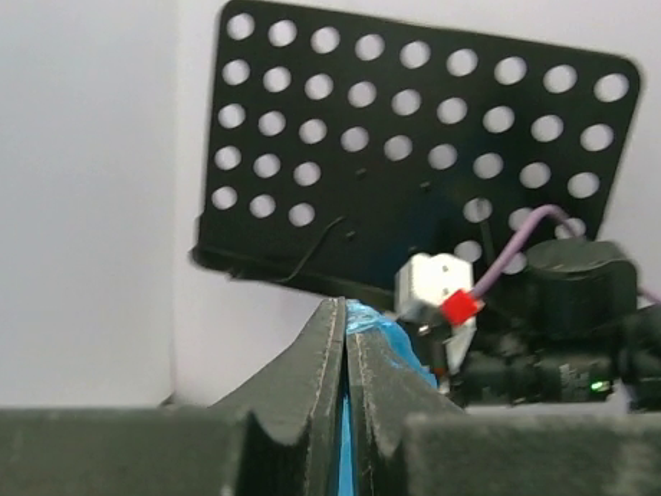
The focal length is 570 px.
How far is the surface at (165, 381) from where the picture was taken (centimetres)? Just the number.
105.3
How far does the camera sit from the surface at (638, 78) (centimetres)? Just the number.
46.6
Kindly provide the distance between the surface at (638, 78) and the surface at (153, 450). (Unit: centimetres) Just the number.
53.5
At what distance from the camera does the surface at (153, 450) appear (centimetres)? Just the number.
3.2
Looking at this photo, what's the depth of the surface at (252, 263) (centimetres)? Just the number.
60.1
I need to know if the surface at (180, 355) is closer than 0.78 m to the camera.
no
